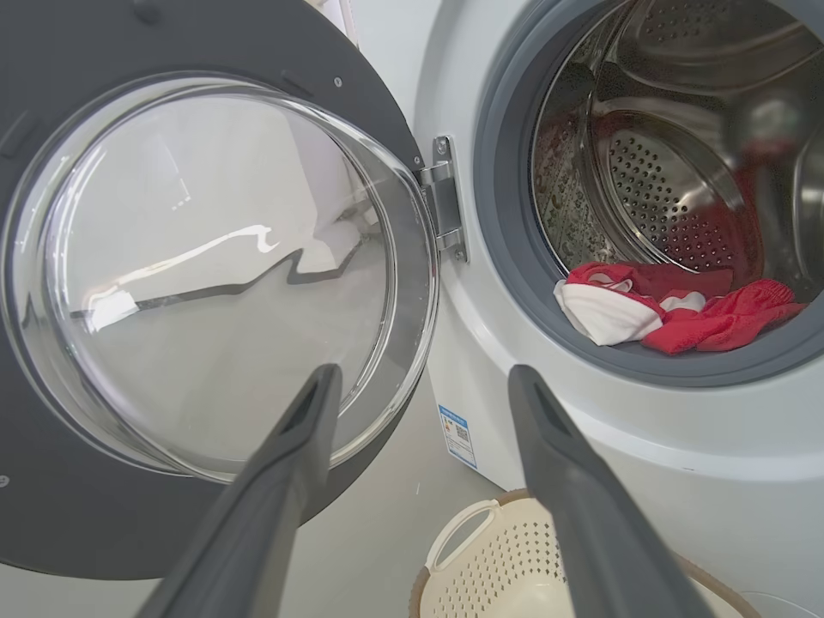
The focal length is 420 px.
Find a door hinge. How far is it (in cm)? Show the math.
Position in the image: (436, 174)
Endpoints: (432, 144), (447, 250)
Span in pixels = √((447 − 432)² + (250 − 144)²) = 107 px
True span ≈ 11.2 cm
Depth = focal length × true span ÷ span in pixels = 420 × 11.2 ÷ 107 = 44.0 cm
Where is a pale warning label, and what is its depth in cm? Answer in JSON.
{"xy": [456, 427], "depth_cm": 64.1}
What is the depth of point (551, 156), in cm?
56.6
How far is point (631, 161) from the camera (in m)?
0.606
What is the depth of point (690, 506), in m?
0.354
